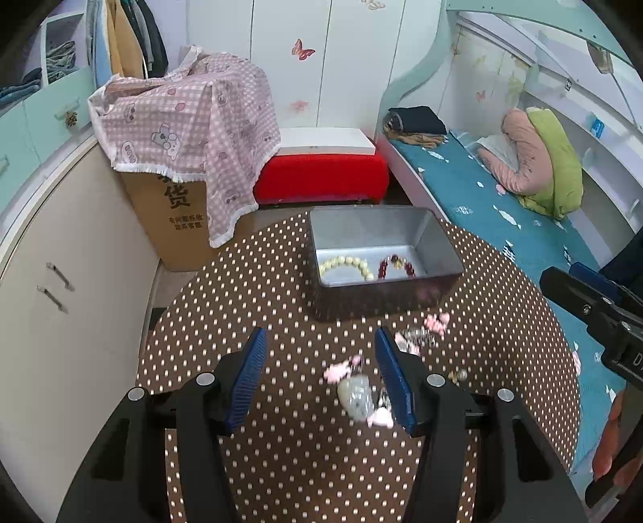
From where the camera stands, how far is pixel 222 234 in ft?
2.627

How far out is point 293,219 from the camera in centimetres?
33.7

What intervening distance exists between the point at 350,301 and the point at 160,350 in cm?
20.2

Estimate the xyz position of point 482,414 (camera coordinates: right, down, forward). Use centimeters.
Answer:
(5.2, 4.7, 5.9)

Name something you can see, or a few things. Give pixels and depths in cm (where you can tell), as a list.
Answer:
- round brown polka-dot table [261, 281]: 27.3 cm
- pink checked cloth [188, 133]: 56.9 cm
- pale green bead bracelet [347, 262]
- pale pendant [356, 396]: 19.8 cm
- red bench [321, 177]: 126.7 cm
- dark red bead bracelet [396, 265]

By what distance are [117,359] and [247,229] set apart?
2.802 ft

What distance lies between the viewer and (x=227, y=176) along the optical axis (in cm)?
70.3

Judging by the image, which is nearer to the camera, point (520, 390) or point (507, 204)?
point (520, 390)

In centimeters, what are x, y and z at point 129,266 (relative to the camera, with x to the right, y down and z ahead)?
(-77.1, -1.5, 77.0)

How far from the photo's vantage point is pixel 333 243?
0.971 ft

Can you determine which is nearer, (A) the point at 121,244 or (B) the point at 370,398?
(B) the point at 370,398

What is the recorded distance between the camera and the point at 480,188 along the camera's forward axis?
103.3 cm

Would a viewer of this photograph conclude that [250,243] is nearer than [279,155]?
Yes

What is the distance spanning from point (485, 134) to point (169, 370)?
7.294 feet

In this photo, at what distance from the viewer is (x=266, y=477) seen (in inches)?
5.93

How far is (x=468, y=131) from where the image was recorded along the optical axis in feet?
4.678

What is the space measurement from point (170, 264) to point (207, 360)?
42.33 inches

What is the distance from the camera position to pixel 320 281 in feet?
0.637
